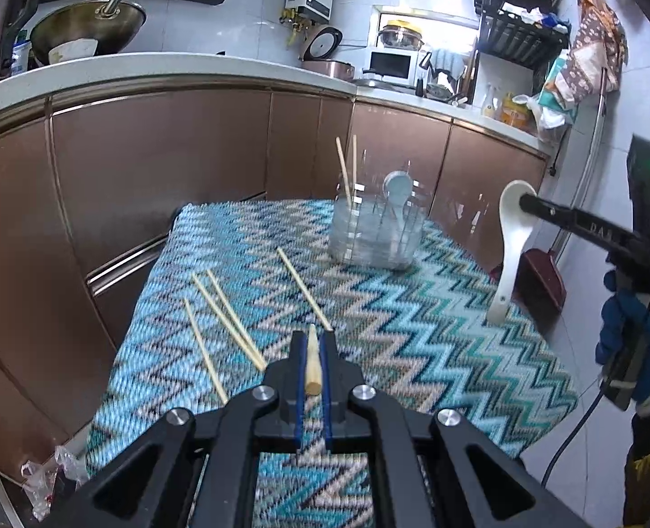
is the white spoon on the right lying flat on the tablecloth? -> No, it's held up by a black gripper.
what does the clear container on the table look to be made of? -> clear glass or plastic
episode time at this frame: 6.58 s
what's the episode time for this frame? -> The episode time is 6.58 s.
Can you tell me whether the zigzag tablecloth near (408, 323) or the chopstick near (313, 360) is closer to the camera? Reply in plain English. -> The chopstick.
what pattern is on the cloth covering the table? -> zigzag stripes
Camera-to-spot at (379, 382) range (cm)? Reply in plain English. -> Close to 27.0 centimetres.
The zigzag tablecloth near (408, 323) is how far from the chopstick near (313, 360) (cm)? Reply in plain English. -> They're about 27.9 centimetres apart.
